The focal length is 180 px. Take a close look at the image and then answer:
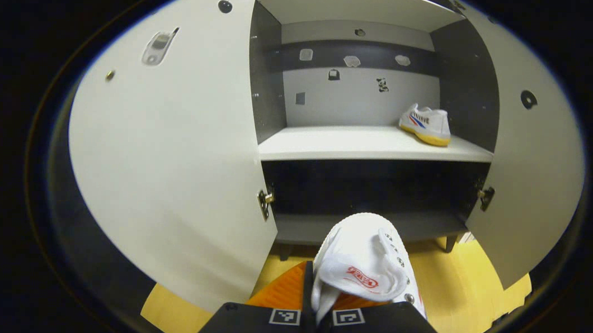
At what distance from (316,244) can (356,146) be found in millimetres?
229

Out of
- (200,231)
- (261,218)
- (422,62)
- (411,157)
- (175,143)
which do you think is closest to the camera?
(175,143)

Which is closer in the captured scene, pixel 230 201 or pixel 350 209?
pixel 230 201

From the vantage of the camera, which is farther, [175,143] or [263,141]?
[263,141]

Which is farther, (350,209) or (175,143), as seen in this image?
(350,209)

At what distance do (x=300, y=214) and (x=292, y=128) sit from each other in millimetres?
268

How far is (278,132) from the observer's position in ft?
1.503

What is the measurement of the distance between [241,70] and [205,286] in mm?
315

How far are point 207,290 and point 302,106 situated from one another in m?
0.524

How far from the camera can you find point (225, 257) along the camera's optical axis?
0.183 metres

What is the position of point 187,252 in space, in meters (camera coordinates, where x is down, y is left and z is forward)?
(0.087, 0.106, 0.126)

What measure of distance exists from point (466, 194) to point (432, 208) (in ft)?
0.336

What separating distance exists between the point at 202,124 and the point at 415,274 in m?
0.529

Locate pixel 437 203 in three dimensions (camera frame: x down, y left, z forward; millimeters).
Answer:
(105, -370, 353)

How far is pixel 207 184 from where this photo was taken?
17.2cm

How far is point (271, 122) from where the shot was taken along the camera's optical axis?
0.404 metres

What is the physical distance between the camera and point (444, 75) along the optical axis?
1.055 ft

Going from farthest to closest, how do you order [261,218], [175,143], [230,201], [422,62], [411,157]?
1. [422,62]
2. [261,218]
3. [411,157]
4. [230,201]
5. [175,143]

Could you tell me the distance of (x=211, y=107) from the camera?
0.570ft

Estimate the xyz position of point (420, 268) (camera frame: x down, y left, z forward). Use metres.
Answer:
(0.288, -0.306, 0.295)

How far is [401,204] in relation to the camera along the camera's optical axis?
1.266ft

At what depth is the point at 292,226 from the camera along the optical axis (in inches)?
14.77

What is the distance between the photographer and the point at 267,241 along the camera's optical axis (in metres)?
0.312
